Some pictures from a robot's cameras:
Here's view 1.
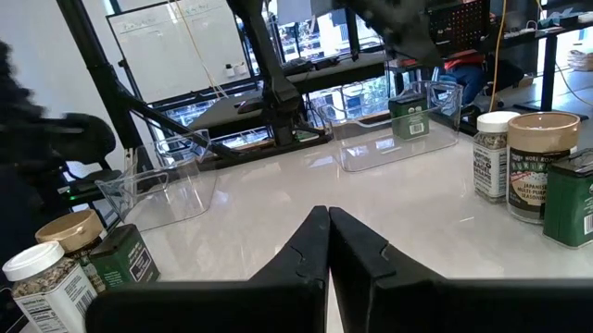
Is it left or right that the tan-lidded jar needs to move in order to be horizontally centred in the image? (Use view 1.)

Left

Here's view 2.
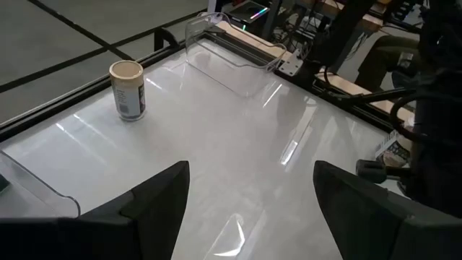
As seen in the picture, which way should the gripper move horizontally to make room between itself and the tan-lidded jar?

Right

